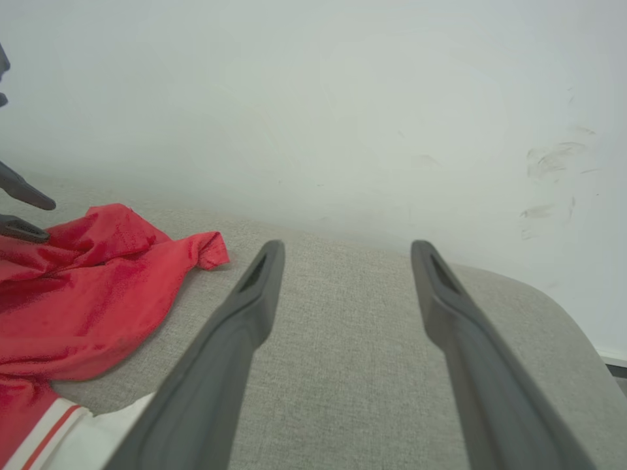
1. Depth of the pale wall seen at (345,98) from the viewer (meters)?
About 0.457 m.
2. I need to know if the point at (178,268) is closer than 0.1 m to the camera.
No
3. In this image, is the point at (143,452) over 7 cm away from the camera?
No
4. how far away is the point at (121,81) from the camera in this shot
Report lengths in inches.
Roughly 20.0 in from the viewpoint.
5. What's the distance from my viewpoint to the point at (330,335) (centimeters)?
26.5 cm.
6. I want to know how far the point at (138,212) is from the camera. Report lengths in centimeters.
About 37.9 cm.
